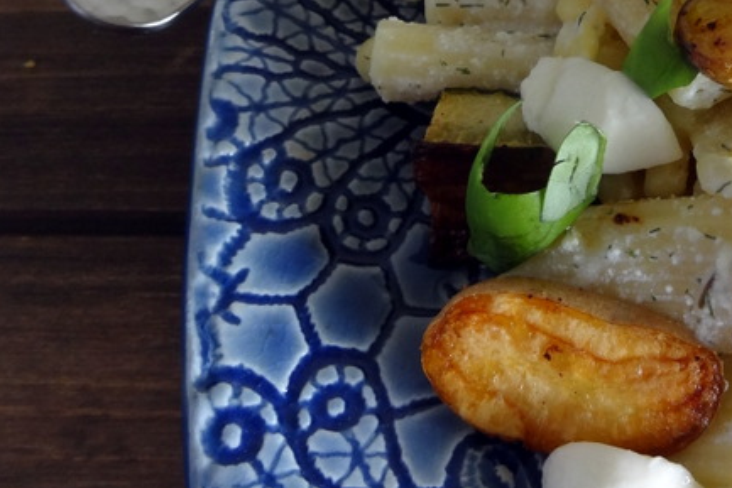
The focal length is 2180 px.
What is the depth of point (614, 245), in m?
0.302
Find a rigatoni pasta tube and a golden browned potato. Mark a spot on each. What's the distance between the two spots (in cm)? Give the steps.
Rigatoni pasta tube: at (729, 262), depth: about 29.5 cm
Golden browned potato: at (572, 368), depth: about 28.8 cm
Offset in the image plane: about 2.5 cm
Depth offset = 29.5 - 28.8 = 0.7 cm
Total distance = sqrt(offset in the image plane^2 + depth offset^2) = sqrt(2.5^2 + 0.7^2) = 2.6 cm
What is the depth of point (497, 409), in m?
0.291
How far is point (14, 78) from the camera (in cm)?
37.8
